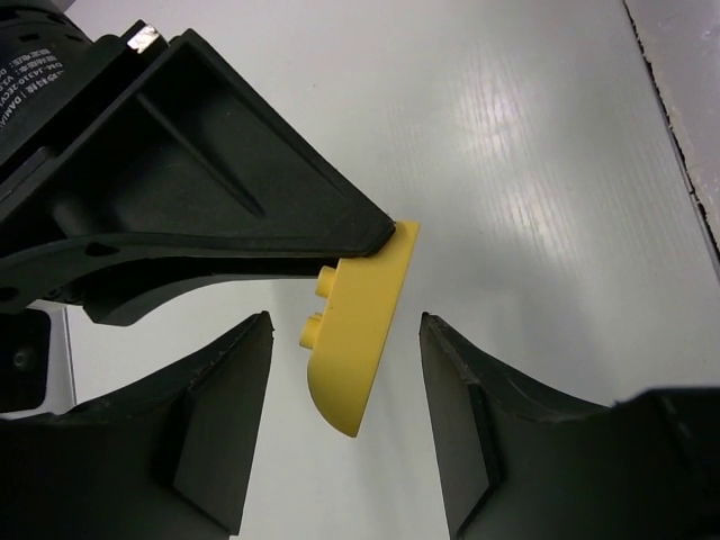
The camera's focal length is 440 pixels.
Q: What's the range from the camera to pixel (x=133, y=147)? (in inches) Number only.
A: 5.1
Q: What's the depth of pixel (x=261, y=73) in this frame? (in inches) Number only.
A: 17.1
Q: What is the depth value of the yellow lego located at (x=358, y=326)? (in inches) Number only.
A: 4.9
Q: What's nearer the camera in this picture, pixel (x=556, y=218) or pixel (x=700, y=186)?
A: pixel (x=700, y=186)
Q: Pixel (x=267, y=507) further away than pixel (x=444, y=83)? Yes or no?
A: Yes.
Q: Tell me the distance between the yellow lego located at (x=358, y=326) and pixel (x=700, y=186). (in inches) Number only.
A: 9.6
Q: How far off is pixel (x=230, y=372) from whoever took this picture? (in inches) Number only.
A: 4.1
